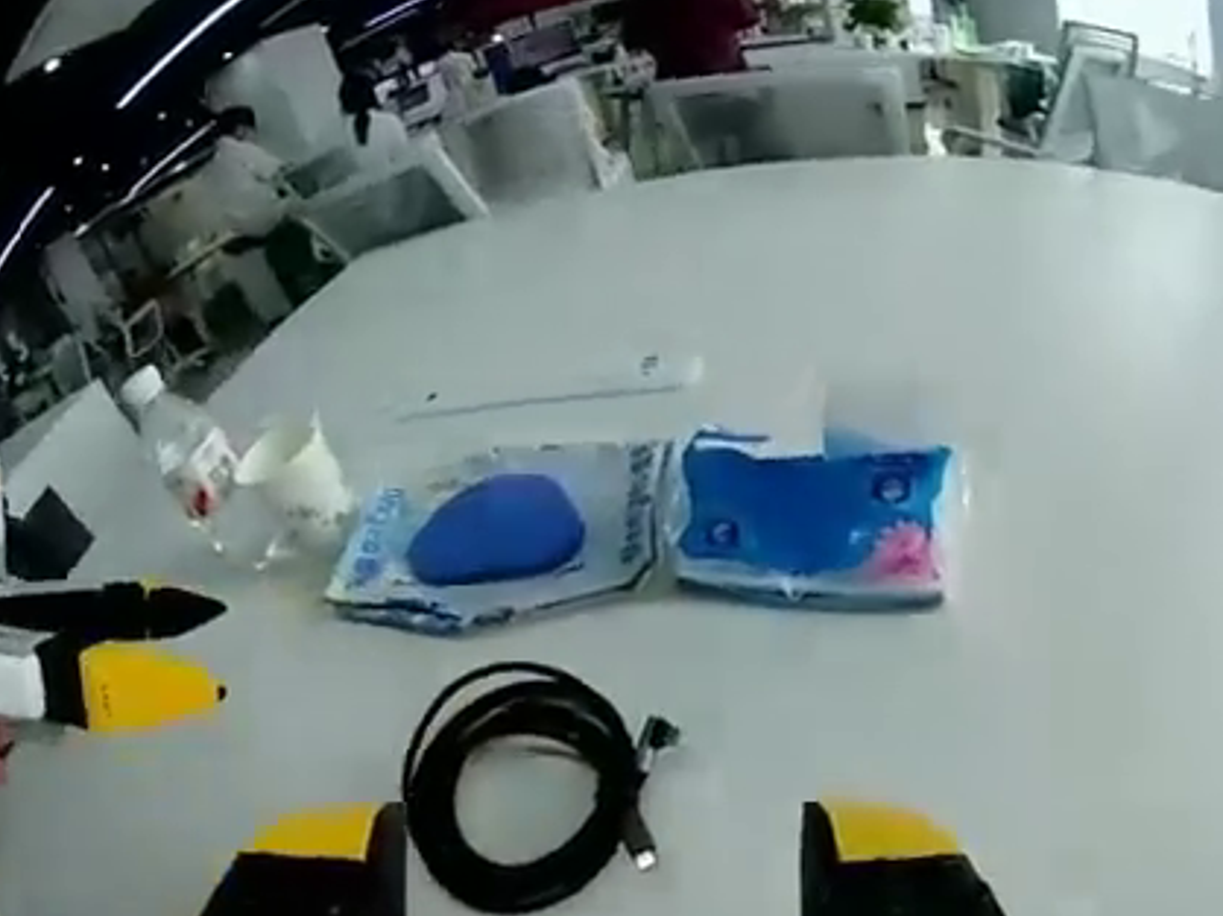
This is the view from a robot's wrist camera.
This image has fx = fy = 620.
Assuming the white power strip @ (554,390) and the blue tissue pack @ (823,516) were identical in real size, which would cover fewer pixels, the white power strip @ (554,390) or the blue tissue pack @ (823,516)?
The white power strip.

Suppose a radar at the camera lens pinged once. Would the echo off the blue tissue pack @ (823,516) arrive before the echo off the white power strip @ (554,390)?
Yes.

Is the list [the paper cup @ (296,475), the blue tissue pack @ (823,516)] already sorted by image x from smallest to largest, with x growing rightward?
Yes.

If I want a cropped picture showing the paper cup @ (296,475) without the blue tissue pack @ (823,516), should I cut from the right or left side?
Right.

